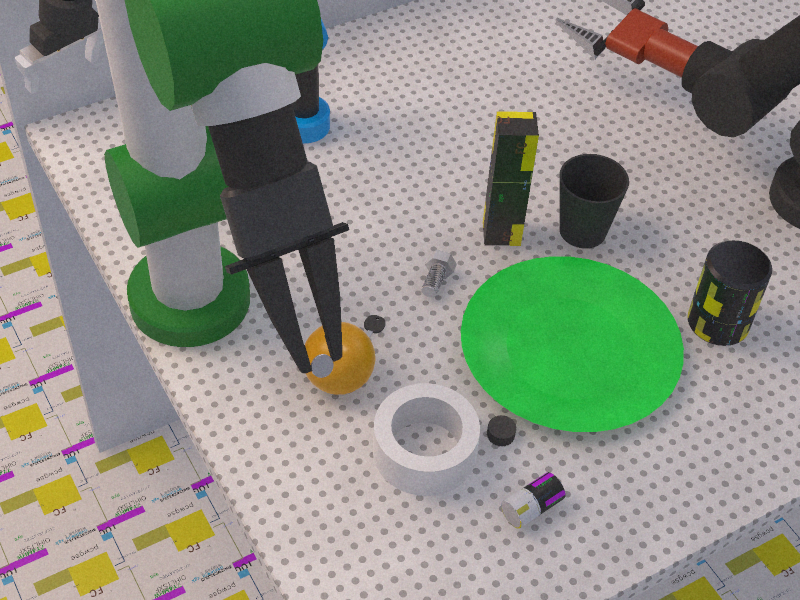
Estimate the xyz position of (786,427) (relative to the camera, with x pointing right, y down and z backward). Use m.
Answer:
(0.432, 0.143, -1.436)

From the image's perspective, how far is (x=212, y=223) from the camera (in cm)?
138.4

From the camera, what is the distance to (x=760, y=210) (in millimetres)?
1654

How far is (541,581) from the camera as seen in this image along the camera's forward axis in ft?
4.273

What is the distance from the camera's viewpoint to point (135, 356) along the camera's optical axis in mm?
2159

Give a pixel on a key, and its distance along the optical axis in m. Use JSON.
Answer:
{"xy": [374, 324], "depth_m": 1.504}

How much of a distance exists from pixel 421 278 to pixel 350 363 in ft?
0.681

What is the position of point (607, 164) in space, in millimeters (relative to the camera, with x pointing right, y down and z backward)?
(254, -166, -1573)

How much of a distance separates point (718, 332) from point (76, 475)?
4.102ft

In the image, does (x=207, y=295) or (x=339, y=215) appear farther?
(x=339, y=215)

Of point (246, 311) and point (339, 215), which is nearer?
point (246, 311)

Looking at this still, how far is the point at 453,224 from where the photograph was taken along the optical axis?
161.7 centimetres

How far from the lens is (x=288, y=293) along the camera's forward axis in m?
1.016

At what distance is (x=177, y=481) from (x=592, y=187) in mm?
1026

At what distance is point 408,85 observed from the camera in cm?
178.4

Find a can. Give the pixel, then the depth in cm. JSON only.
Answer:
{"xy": [729, 292], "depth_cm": 143.4}

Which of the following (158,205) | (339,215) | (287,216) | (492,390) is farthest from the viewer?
(339,215)

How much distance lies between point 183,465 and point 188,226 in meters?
1.021

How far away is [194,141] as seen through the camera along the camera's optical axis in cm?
130.4
